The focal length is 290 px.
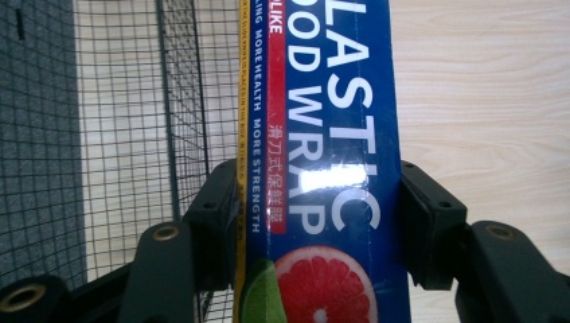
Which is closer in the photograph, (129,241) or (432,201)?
(432,201)

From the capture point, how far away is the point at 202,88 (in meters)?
0.324

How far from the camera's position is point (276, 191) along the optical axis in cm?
8.0

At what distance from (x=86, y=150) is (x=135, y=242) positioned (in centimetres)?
11.2

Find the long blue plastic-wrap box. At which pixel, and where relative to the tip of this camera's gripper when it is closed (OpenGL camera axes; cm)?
[323, 162], offset (0.1, 0.6, 2.8)

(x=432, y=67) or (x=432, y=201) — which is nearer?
(x=432, y=201)

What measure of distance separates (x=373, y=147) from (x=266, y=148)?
0.032 meters

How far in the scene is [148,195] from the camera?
316 mm

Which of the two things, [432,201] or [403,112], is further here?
[403,112]

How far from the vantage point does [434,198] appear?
0.076 m

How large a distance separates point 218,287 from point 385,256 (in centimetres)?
4.7

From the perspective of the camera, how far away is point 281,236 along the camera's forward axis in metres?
0.078

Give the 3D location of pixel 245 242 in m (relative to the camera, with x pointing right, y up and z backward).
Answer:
(-0.011, -0.023, -0.080)

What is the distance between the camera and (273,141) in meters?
0.083

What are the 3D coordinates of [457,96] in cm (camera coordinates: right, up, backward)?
(21.7, 8.1, -36.1)

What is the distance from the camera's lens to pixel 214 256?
2.87 inches

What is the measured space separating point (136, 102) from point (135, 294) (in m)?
0.311

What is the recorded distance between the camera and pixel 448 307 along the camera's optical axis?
35.0cm
